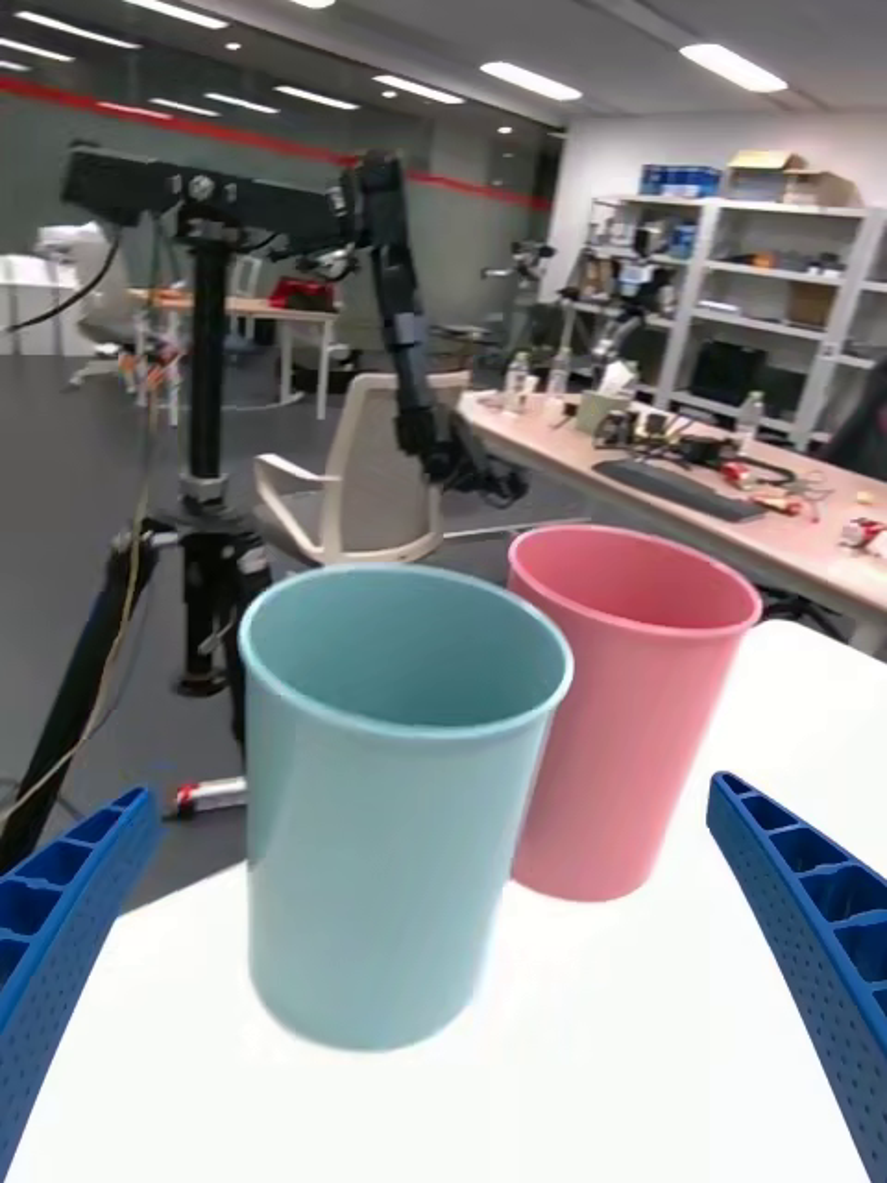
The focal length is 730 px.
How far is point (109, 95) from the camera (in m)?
5.782
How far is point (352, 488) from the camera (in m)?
1.953
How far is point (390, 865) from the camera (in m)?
0.324
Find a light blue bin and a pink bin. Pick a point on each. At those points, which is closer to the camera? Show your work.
Light blue bin: at (401, 795), depth ≈ 30.4 cm
Pink bin: at (627, 731), depth ≈ 43.6 cm
Compare the depths: 30.4 < 43.6
Closer: light blue bin
